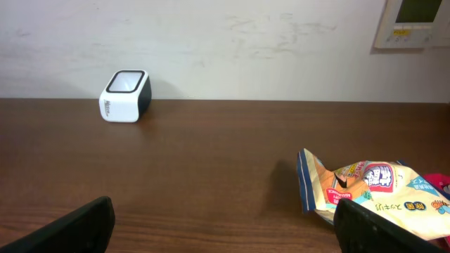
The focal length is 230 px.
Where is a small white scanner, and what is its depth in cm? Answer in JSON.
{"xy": [126, 95], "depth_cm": 50.3}
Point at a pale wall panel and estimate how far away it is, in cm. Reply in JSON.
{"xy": [418, 20], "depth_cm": 52.0}
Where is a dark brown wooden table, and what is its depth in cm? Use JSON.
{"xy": [210, 161], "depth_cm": 39.7}
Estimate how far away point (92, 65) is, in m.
0.611
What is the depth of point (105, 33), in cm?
57.1
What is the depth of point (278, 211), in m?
0.302
